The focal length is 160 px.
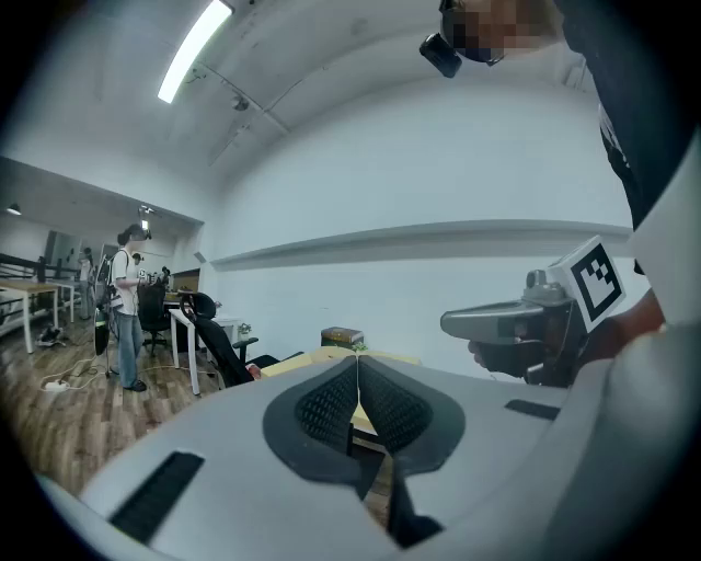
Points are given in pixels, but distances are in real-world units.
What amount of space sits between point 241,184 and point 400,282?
8.153ft

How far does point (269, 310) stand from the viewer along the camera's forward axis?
4.850 feet

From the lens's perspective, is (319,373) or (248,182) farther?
(248,182)

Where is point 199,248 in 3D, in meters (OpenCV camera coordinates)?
(-2.276, -0.464, 1.928)

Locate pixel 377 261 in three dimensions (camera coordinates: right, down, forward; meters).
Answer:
(0.165, -0.120, 1.092)

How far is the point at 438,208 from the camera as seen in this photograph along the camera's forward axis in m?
0.802

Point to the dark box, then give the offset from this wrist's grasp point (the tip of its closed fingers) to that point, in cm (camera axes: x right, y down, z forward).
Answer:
[342,336], offset (-7.0, 29.1, 84.3)

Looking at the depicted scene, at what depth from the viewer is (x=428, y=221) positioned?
0.819m

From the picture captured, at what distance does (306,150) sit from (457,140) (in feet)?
4.440

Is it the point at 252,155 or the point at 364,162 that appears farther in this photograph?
the point at 252,155

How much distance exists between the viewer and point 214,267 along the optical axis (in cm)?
212.9

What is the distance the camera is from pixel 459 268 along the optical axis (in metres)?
0.871

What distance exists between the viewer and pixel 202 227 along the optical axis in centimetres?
199.8

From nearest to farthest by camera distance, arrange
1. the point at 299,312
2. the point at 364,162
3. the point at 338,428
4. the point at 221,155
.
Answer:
1. the point at 338,428
2. the point at 364,162
3. the point at 299,312
4. the point at 221,155

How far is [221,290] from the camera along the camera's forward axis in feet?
6.540

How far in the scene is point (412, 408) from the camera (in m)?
0.062

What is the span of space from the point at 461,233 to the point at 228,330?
235.7 cm

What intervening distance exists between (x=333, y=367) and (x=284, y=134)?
2.605m
